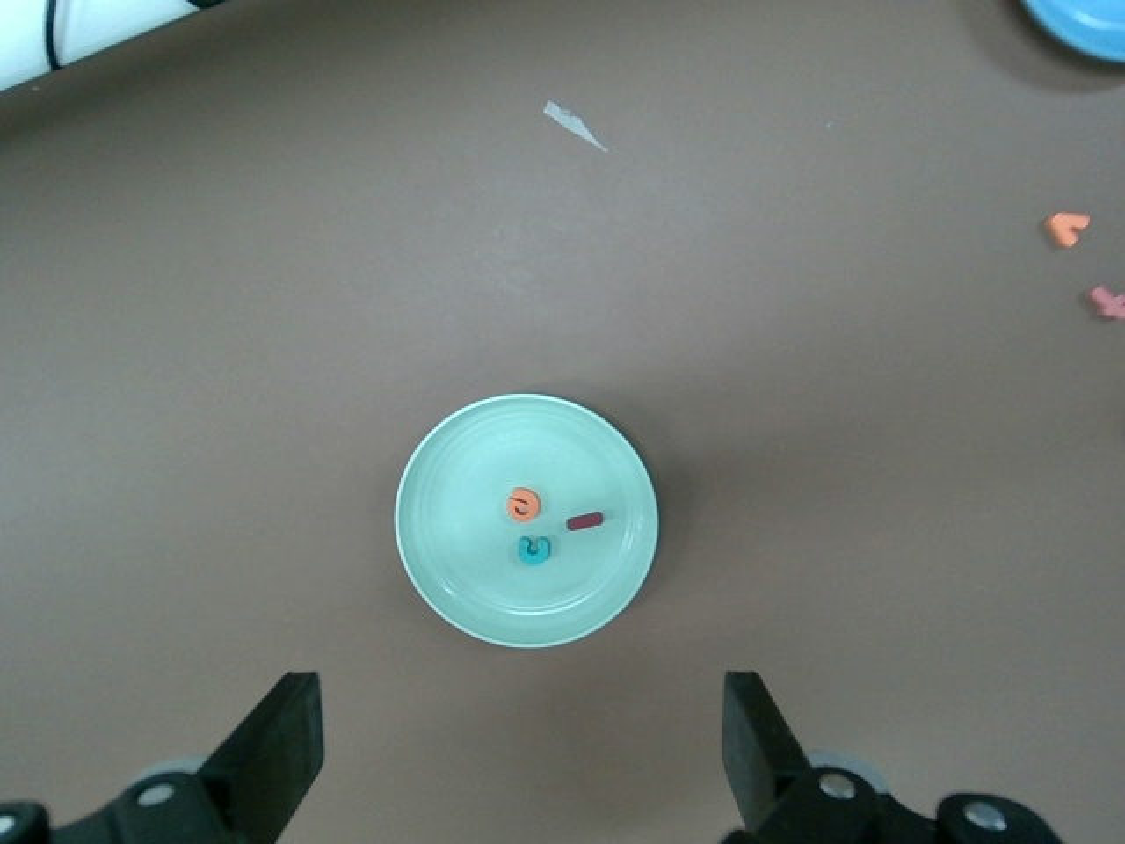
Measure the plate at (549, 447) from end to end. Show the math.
Real span ≈ 19.7 cm
Edges: (396, 520), (658, 520)
Span in the image = 658 - 396 = 262 px
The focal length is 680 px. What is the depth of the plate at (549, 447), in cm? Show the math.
Distance = focal length × real span / span in the image = 680 × 19.7 / 262 = 51.1 cm
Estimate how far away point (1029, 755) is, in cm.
55.9
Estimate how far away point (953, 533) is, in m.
0.531
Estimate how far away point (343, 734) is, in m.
0.569
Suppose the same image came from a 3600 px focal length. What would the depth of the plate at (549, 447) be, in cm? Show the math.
Distance = focal length × real span / span in the image = 3600 × 19.7 / 262 = 270.7 cm
